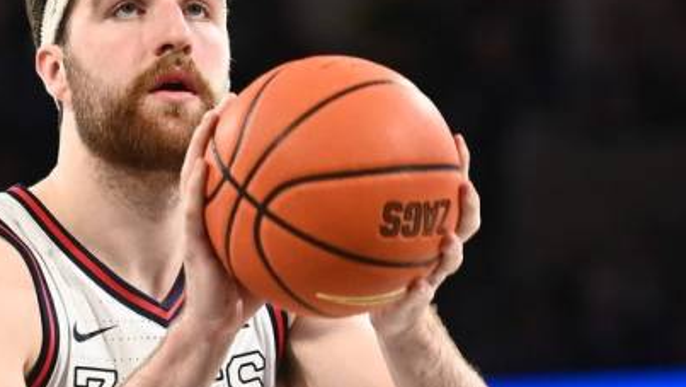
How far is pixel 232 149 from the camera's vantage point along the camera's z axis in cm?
608

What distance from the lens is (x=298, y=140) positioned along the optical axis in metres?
6.10

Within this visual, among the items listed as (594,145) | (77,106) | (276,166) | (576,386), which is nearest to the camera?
(276,166)

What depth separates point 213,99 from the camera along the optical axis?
23.4ft

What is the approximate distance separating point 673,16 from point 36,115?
4737 mm

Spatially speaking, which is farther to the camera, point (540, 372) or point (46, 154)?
point (46, 154)

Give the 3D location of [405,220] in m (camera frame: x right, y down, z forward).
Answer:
(0.10, 0.04, 6.05)

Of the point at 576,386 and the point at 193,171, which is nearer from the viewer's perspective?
the point at 193,171

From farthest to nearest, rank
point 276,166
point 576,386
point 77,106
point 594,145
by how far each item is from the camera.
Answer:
point 594,145, point 576,386, point 77,106, point 276,166

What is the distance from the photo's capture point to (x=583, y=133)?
2576cm

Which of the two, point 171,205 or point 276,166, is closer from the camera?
point 276,166

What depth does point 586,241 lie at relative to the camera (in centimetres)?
2530

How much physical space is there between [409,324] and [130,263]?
1.13m

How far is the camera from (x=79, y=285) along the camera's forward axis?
7.22 meters

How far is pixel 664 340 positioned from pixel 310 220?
15838 millimetres

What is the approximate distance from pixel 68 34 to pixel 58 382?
2.80ft

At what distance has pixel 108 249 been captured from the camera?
743 cm

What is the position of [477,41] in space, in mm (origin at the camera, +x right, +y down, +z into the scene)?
(970, -1092, 27502)

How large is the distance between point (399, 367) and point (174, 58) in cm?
79

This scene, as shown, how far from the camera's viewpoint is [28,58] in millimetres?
27204

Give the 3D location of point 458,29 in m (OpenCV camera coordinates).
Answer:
(0.86, -1.21, 28.30)

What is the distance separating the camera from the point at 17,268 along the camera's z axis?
7.00 m

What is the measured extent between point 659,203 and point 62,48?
17868 mm
